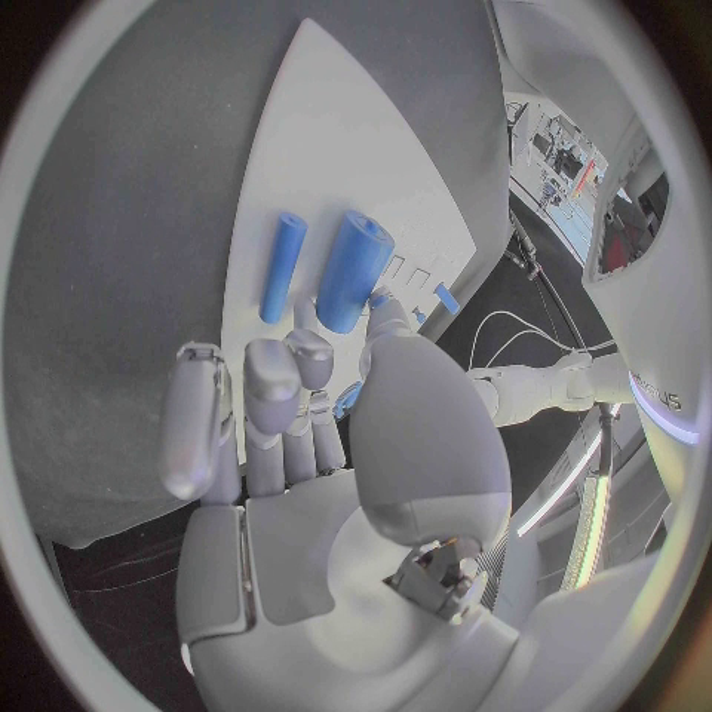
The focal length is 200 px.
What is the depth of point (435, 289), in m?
0.29
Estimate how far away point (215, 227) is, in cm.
7.2
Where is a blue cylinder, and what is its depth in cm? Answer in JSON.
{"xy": [362, 251], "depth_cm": 10.5}
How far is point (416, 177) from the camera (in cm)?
12.0
